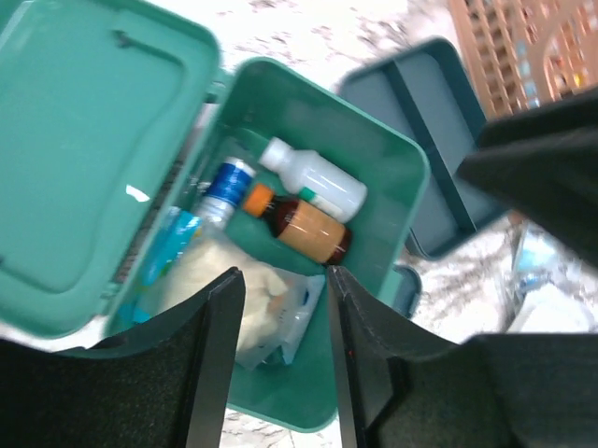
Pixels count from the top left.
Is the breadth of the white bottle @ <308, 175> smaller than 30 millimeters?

No

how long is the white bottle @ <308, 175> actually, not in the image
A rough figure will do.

100 millimeters

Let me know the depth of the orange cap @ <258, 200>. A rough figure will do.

319 millimeters

